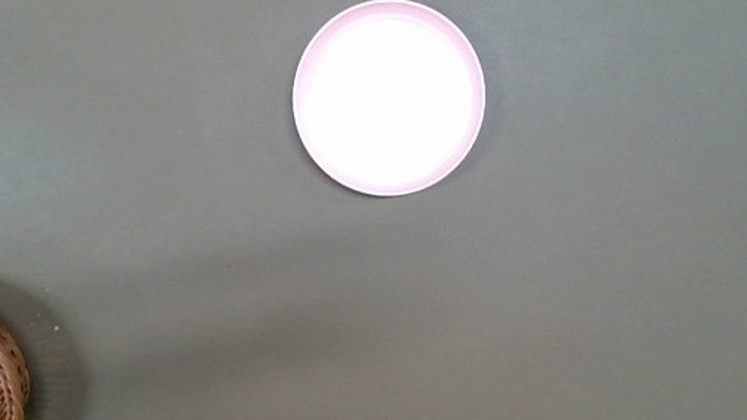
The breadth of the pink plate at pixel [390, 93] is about 20 centimetres.
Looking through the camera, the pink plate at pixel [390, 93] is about 60 centimetres away.
